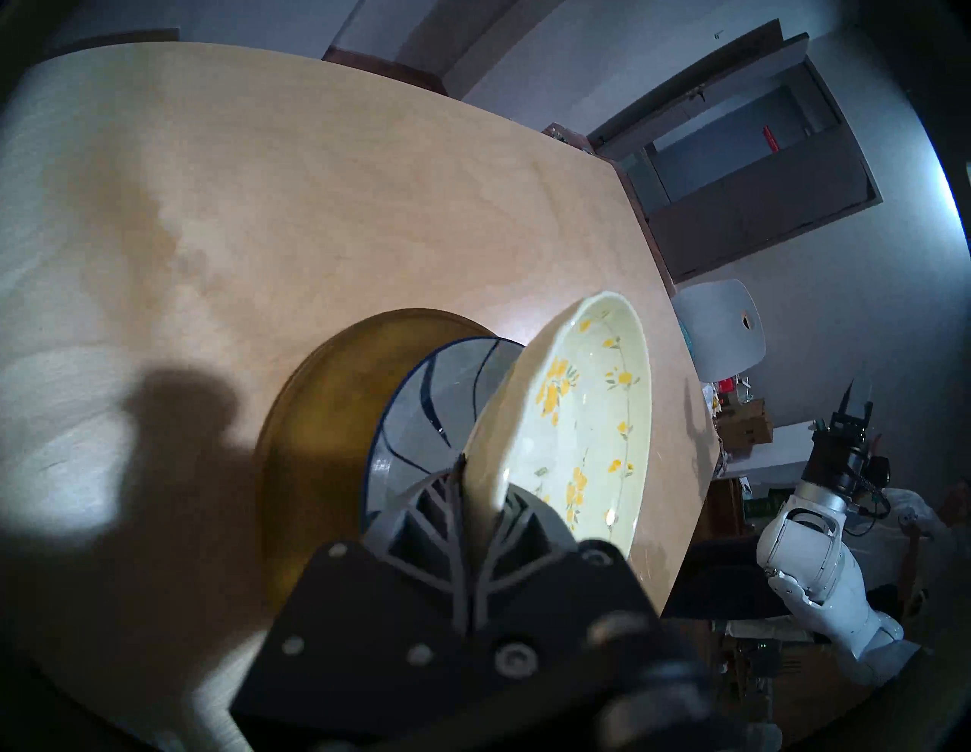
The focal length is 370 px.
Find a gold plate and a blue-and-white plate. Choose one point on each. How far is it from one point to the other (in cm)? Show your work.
Gold plate: pixel (325, 413), depth: about 17.0 cm
Blue-and-white plate: pixel (433, 411), depth: about 22.1 cm
Gap across the image: about 4.5 cm
Depth gap = 22.1 - 17.0 = 5.1 cm
Straight-line distance = sqrt(gap across the image^2 + depth gap^2) = sqrt(4.5^2 + 5.1^2) = 6.8 cm
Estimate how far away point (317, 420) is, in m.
0.168
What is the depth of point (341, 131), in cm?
24.1
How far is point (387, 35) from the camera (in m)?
1.356
